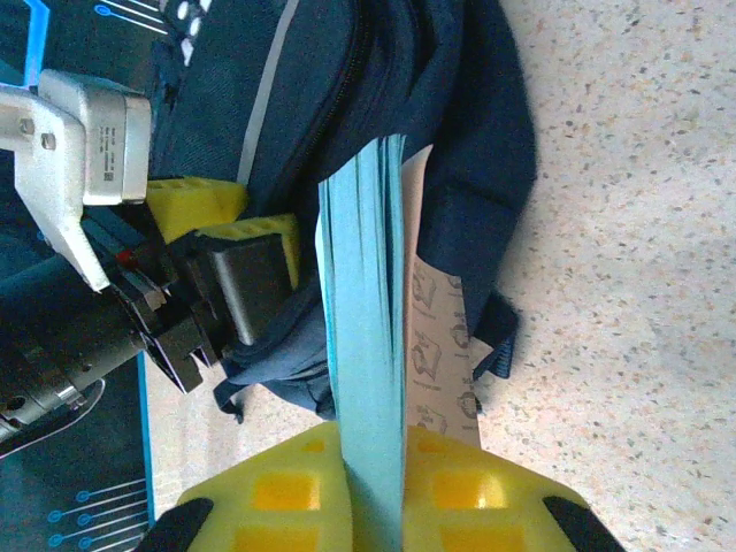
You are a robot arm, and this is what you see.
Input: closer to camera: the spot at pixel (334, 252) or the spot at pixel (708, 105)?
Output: the spot at pixel (334, 252)
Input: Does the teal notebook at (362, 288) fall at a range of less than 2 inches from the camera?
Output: no
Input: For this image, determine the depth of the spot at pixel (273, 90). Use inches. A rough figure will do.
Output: 9 inches
